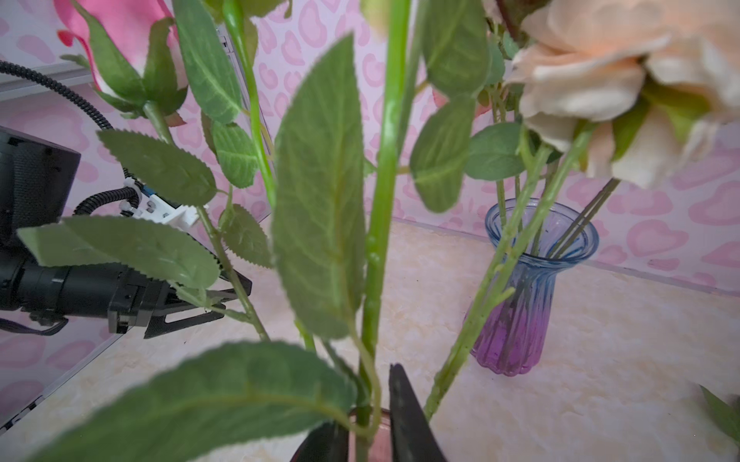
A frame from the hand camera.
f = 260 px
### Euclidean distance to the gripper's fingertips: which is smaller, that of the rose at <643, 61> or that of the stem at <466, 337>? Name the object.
stem

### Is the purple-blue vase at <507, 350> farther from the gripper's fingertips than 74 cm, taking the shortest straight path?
No.

